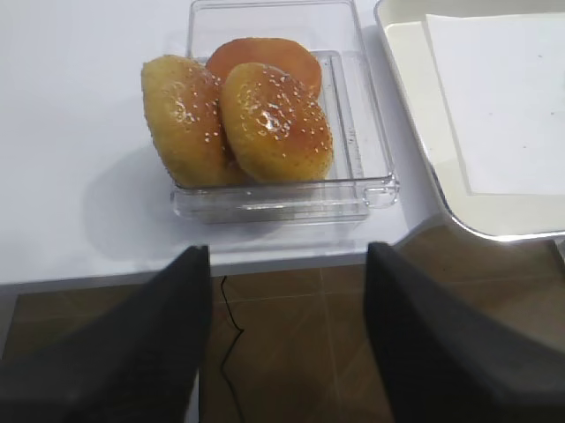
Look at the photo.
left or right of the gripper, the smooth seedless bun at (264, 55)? left
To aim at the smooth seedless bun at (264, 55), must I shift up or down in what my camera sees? up
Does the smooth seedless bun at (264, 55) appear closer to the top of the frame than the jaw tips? yes
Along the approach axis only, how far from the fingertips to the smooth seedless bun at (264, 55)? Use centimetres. approx. 27.0 cm
